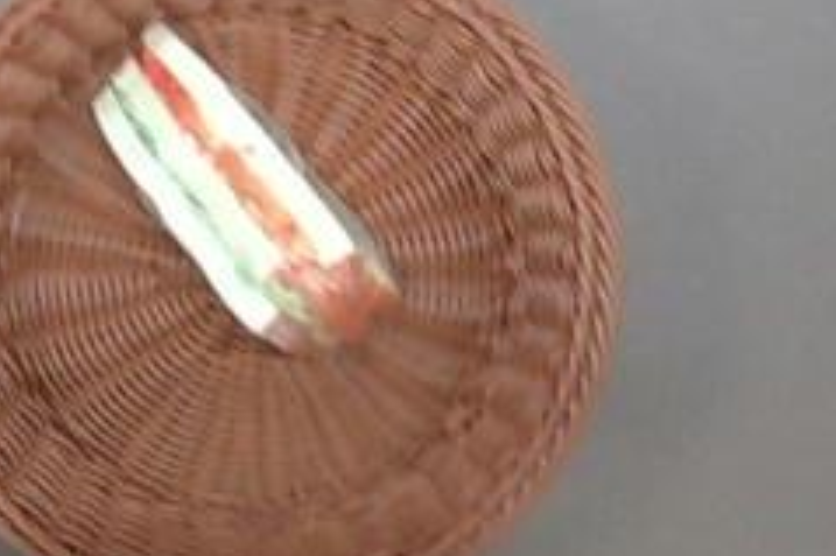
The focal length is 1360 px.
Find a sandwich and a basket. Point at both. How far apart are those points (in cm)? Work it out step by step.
Sandwich: pixel (243, 190), depth ~ 48.5 cm
Basket: pixel (57, 466), depth ~ 59.1 cm
Gap in the image plane ~ 13.5 cm
Depth gap = 59.1 - 48.5 = 10.6 cm
Straight-line distance = sqrt(gap in the image plane**2 + depth gap**2) = sqrt(13.5**2 + 10.6**2) = 17.2 cm
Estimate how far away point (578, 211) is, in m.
0.531
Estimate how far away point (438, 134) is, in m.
0.570
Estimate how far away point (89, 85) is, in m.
0.571
